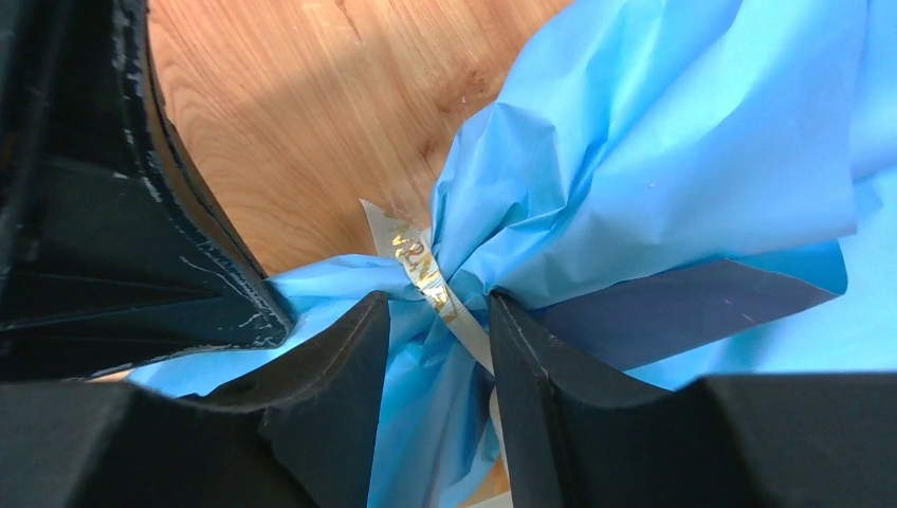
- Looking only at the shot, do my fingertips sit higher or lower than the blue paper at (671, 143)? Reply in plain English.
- In the shot, the fingertips appear lower than the blue paper at (671, 143).
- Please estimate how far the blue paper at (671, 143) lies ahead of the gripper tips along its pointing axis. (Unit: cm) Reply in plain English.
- In the gripper's forward direction, the gap from the tips to the blue paper at (671, 143) measures 1.5 centimeters.
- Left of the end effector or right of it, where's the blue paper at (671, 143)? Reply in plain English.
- With the gripper as reference, the blue paper at (671, 143) sits to the right.
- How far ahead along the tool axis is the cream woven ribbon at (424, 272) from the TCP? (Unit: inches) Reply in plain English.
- Along the gripper's pointing direction, the cream woven ribbon at (424, 272) lies ahead of the fingertips by 0.3 inches.
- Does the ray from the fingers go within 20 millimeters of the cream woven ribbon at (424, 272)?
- yes
